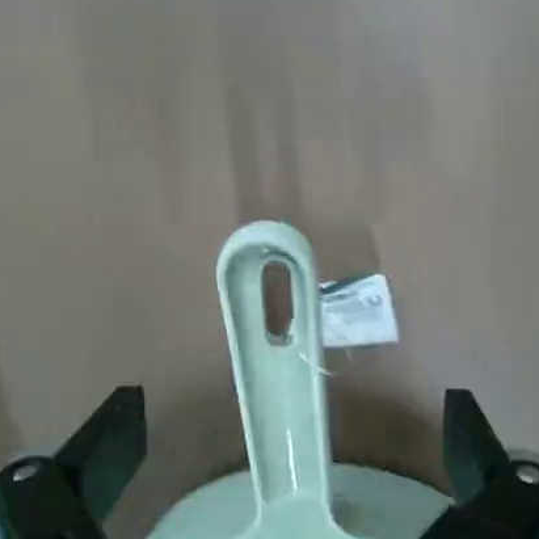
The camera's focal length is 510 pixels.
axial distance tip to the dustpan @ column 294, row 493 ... 42mm.
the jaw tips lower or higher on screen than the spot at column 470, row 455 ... Higher.
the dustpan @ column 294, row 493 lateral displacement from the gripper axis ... 5mm to the left.
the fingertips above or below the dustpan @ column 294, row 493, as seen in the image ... Above.
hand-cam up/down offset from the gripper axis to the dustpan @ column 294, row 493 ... 62mm down.
